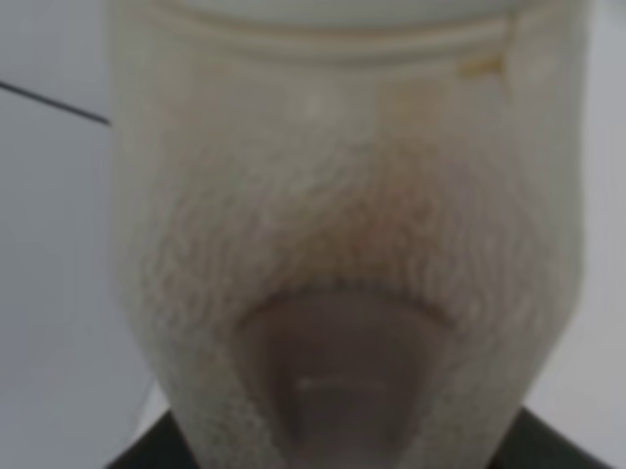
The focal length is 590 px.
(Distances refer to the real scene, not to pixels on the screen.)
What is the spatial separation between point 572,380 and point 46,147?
0.310 m

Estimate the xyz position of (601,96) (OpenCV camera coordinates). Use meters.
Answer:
(0.121, -0.056, 0.251)

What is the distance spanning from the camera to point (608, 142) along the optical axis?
0.244 meters

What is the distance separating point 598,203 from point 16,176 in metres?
0.323

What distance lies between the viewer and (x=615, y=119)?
0.801 ft

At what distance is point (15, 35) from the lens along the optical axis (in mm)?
347

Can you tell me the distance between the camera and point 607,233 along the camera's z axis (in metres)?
0.237

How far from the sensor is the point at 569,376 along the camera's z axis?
23.7 cm

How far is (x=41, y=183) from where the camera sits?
1.200 feet

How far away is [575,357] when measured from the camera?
0.776ft

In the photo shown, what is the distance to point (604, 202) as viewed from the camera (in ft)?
0.788

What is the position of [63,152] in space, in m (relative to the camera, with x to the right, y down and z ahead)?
(-0.149, -0.047, 0.360)

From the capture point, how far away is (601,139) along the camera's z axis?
24.7cm

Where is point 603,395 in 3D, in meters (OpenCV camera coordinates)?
(0.110, 0.062, 0.226)
